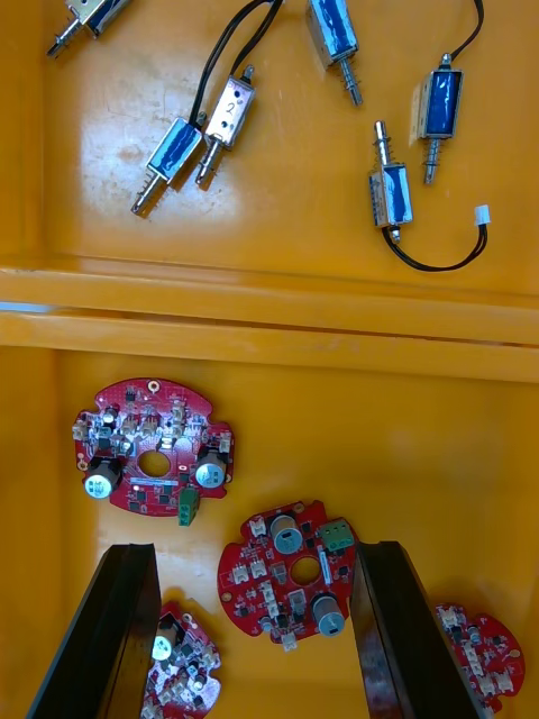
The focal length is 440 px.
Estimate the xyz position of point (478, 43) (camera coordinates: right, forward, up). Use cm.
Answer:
(11.1, 22.0, 15.4)

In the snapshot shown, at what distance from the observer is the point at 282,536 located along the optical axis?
24.3 centimetres

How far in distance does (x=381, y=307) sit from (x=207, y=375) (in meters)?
0.11

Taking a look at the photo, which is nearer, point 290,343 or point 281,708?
point 290,343

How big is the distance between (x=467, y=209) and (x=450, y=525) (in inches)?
7.35

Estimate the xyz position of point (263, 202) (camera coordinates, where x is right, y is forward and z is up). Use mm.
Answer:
(2, 236, 78)

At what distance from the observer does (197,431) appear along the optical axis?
0.25m

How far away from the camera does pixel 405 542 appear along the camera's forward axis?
0.27 metres

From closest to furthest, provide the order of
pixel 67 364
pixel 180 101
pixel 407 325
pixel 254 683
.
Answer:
pixel 407 325, pixel 180 101, pixel 67 364, pixel 254 683

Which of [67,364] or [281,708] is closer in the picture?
[67,364]

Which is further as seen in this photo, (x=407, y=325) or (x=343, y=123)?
(x=343, y=123)

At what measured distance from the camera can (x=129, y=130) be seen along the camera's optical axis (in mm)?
229

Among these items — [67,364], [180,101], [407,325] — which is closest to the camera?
[407,325]

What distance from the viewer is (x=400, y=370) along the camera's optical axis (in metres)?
0.19

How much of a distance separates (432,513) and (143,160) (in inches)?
10.39

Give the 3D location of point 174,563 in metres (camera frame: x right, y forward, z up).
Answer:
(-0.053, 0.275, -0.135)

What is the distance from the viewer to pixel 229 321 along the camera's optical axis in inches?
7.29

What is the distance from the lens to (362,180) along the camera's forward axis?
23.4cm

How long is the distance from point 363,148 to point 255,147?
57 mm

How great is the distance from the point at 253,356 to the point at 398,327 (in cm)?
6.2

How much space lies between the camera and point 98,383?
0.25 meters

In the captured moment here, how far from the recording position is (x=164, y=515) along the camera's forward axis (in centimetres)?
26.5

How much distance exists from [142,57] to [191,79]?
27 mm
